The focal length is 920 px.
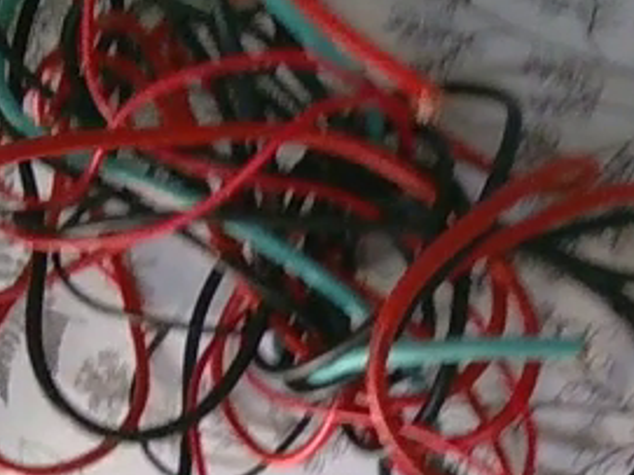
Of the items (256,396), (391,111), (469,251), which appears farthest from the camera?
(256,396)

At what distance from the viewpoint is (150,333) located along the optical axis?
0.234m

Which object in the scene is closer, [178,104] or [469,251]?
[469,251]

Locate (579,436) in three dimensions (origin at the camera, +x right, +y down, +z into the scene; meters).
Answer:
(0.055, 0.042, 0.185)

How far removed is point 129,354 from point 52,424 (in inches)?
1.25

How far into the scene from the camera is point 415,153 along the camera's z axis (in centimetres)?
19.0

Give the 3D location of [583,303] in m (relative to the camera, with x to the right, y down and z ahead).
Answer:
(0.056, 0.014, 0.187)

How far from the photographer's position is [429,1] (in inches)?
8.23

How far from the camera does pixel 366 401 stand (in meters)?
0.182

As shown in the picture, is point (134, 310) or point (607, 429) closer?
point (607, 429)

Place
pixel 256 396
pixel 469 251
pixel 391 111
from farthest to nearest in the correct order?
pixel 256 396 → pixel 391 111 → pixel 469 251

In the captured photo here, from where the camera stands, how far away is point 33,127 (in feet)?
0.764

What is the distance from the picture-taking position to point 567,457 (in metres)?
0.186

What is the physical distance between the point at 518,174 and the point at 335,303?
48mm

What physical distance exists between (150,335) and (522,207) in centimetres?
10.1

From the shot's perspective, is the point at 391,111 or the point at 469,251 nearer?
the point at 469,251

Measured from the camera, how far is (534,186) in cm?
17.2

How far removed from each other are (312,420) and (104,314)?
6.5 cm

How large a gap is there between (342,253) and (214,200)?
31 mm

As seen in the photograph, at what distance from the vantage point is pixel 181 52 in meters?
0.210

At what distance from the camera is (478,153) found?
0.200 m

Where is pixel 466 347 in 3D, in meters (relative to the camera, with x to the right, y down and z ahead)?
(0.027, 0.019, 0.160)
